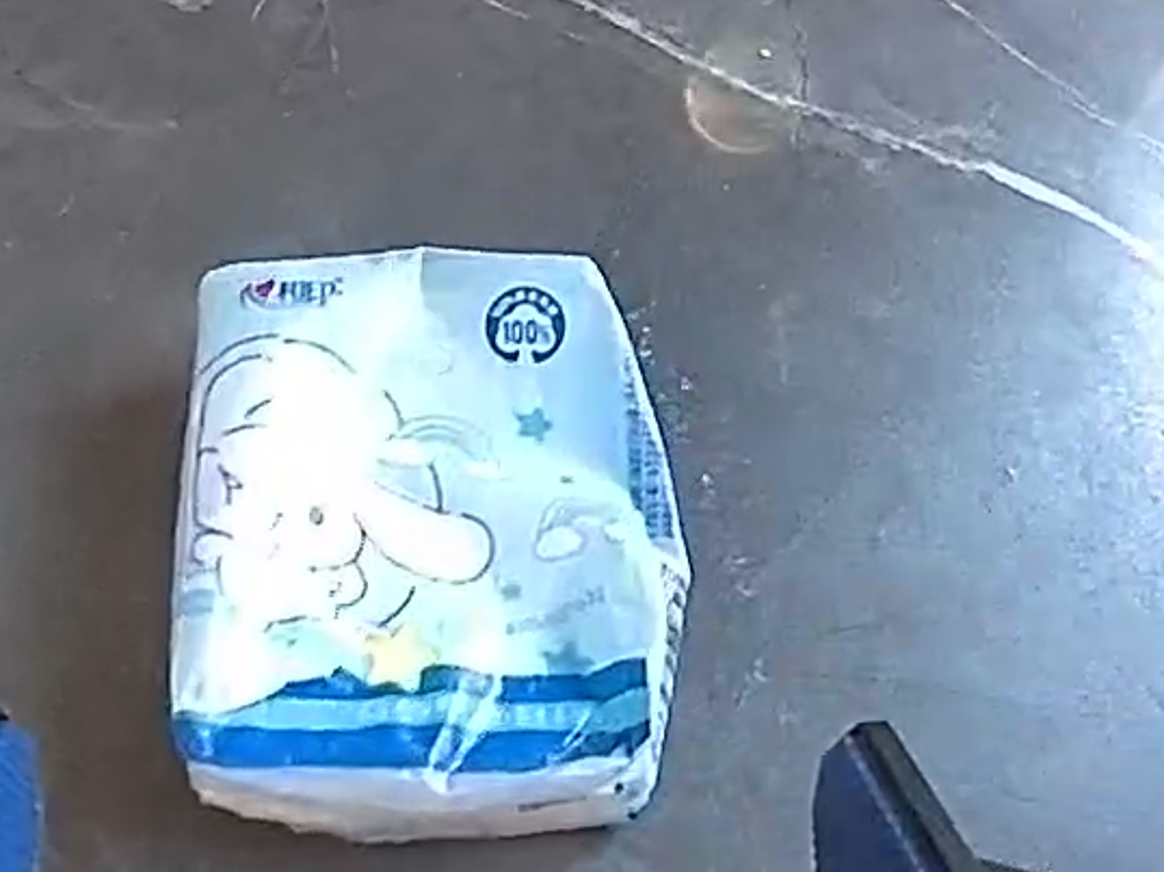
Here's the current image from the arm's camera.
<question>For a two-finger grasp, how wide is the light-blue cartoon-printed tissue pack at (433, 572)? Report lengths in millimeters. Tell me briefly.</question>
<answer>Close to 60 mm.</answer>
